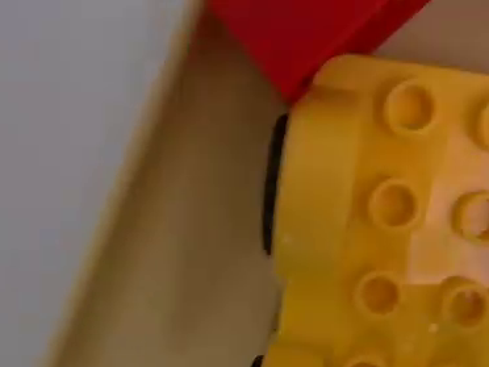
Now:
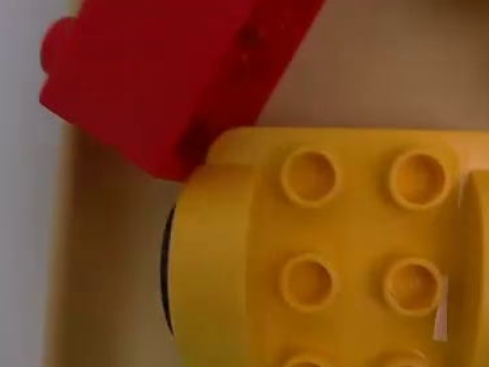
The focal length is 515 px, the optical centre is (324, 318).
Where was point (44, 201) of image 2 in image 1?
[135, 72]
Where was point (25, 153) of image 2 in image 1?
[131, 20]
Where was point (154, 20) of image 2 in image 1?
out of view
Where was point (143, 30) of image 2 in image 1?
out of view
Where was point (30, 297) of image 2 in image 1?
[93, 159]
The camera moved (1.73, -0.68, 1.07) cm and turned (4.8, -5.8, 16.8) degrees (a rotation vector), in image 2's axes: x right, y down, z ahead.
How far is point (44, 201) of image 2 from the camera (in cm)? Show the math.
Match in image 1: (135, 72)
Lens distortion: small
Without the rotation = (135, 72) rotated by (-4.8, 5.8, -16.8) degrees = (144, 183)
Parallax in x = 144 - 44 = 100 px
Pixels from centre = 144 - 324 = -180 px
Depth = (focal length · move right - pixels from centre · move ahead) / parallax = (515 · 1.73 - (-180) · 1.07) / 100 = (890.95 - (-192.6)) / 100 = 1083.55 / 100 = 10.8 cm
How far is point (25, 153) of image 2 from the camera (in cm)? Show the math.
Match in image 1: (131, 20)
Lens distortion: small
Without the rotation = (131, 20) rotated by (-4.8, 5.8, -16.8) degrees = (129, 139)
Parallax in x = 129 - 25 = 104 px
Pixels from centre = 129 - 324 = -195 px
Depth = (focal length · move right - pixels from centre · move ahead) / parallax = (515 · 1.73 - (-195) · 1.07) / 104 = (890.95 - (-208.65)) / 104 = 1099.6 / 104 = 10.6 cm
